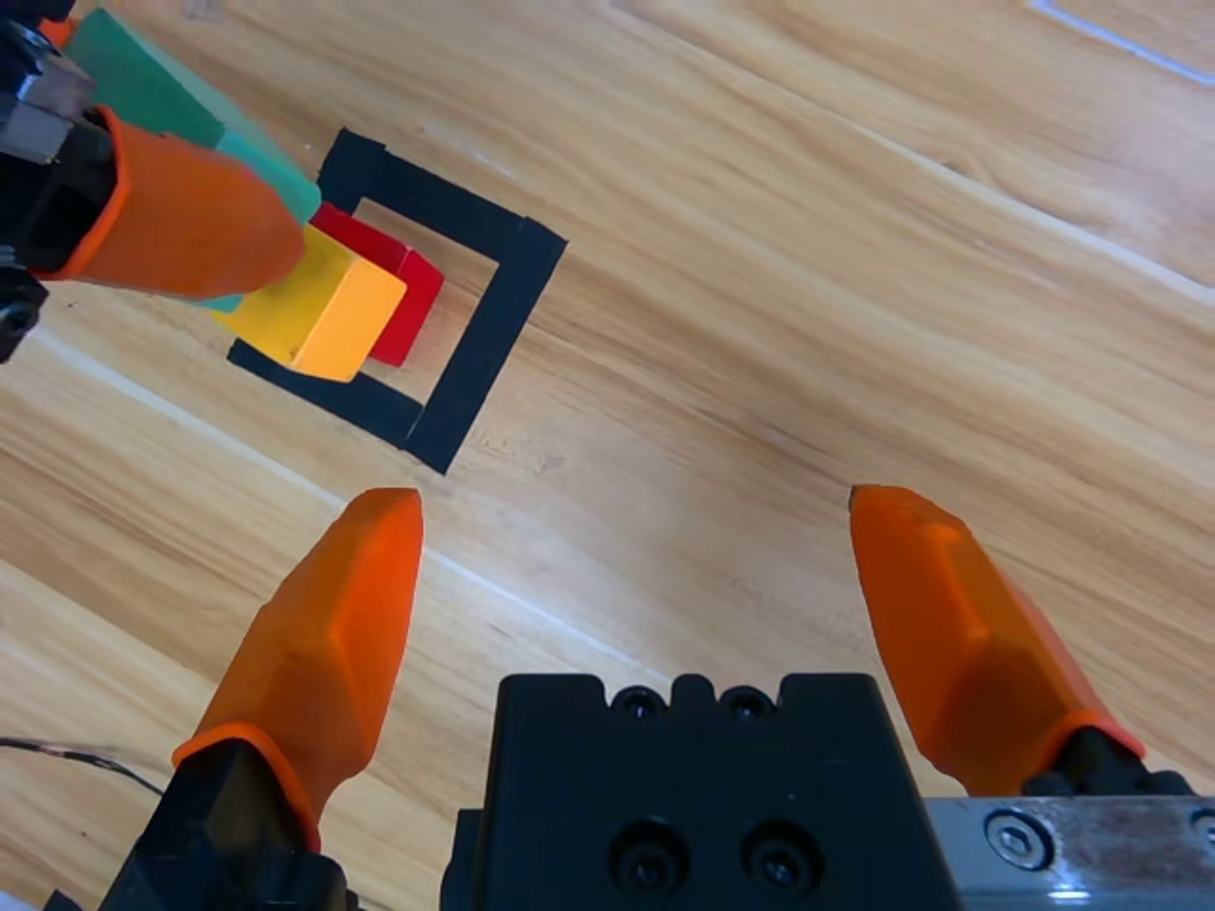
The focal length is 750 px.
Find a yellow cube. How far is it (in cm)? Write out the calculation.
Pixel: (317, 321)
Edges: (277, 359), (345, 247)
Span in the image = sqrt((345 - 277)^2 + (359 - 247)^2) = 131 px
True span: about 3.8 cm
Distance = focal length * true span / span in the image = 750 * 3.8 / 131 = 21.8 cm
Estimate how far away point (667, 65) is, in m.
0.282
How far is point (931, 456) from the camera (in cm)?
27.4
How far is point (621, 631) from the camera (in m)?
0.284
